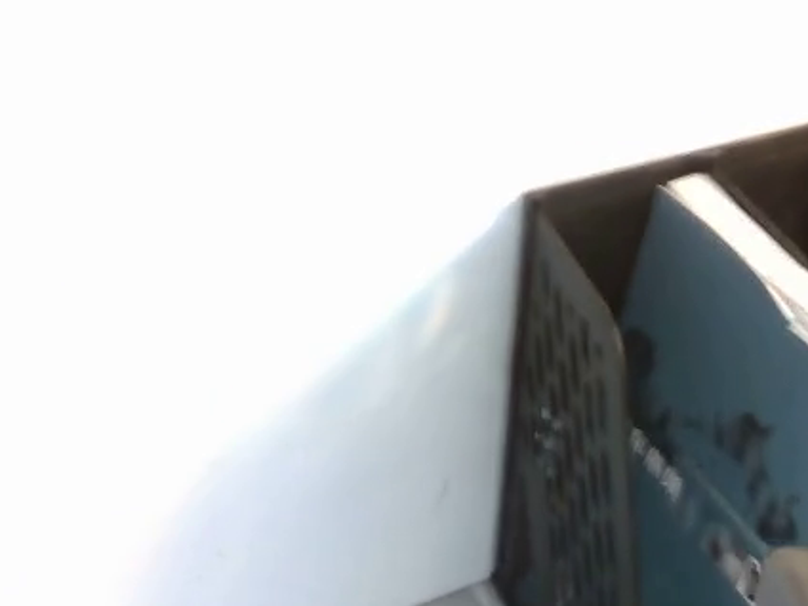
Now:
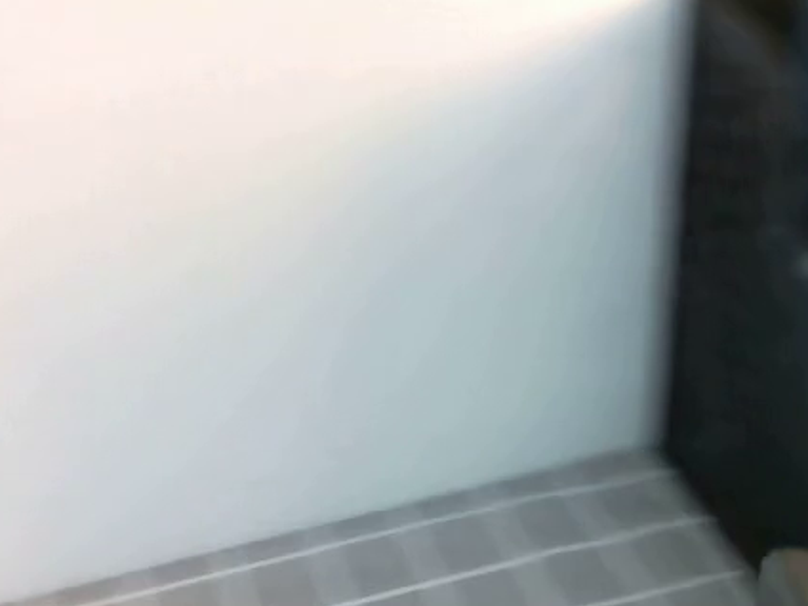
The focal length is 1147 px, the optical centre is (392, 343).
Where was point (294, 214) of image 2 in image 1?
[105, 448]
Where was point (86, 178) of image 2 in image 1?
out of view
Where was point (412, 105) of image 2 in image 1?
[226, 335]
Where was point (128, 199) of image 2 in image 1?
out of view
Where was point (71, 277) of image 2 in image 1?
out of view
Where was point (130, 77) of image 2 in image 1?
out of view
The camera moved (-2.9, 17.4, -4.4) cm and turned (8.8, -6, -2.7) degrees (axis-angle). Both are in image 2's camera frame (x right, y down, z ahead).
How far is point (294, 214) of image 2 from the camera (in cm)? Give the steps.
Same point in image 1: (105, 448)
Lens distortion: small
With the camera's turn undone = (105, 448) rotated by (-8.8, 6, 2.7) degrees = (216, 615)
Disparity in y = 615 − 214 = 401 px
Pixels from centre = 615 − 343 = 272 px
Depth = (focal length × move down − pixels from centre × move ahead) / disparity = (1147 × 17.4 − 272 × (-4.4)) / 401 = (19957.8 − (-1196.8)) / 401 = 21154.6 / 401 = 52.8 cm
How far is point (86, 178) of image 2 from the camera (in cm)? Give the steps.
Same point in image 1: out of view, so can't triangulate
Estimated depth ≈ 48.7 cm
